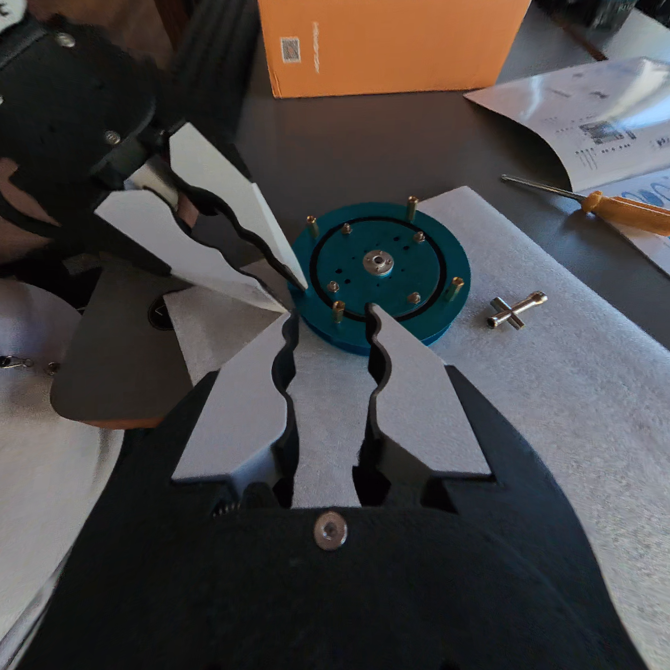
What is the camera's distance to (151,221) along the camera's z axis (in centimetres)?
14.0

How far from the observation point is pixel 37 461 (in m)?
0.179

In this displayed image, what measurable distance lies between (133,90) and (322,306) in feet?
0.455

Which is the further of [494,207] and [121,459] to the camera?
[494,207]

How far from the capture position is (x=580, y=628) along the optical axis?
0.133 feet

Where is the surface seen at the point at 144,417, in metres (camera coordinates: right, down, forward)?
(-0.113, 0.049, 0.167)

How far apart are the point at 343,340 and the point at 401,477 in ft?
0.337

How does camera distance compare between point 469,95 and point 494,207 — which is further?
point 469,95

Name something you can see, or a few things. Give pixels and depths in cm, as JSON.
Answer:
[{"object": "yellow-handled screwdriver", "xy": [594, 205], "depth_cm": 24.6}, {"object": "grey bench", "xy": [362, 145], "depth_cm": 30.5}, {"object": "silver cross-shaped wrench", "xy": [514, 312], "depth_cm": 19.1}]

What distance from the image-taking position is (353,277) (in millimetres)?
184

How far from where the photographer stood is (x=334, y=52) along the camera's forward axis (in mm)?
313

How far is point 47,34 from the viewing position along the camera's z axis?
0.406 ft

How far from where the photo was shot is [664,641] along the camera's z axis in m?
0.125

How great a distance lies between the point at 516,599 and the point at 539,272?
236 millimetres

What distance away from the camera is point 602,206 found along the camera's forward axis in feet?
0.803

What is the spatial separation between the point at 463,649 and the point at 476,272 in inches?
8.74

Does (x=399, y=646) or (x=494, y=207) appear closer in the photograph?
(x=399, y=646)

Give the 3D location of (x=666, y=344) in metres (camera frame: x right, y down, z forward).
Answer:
(0.227, 0.006, 0.193)
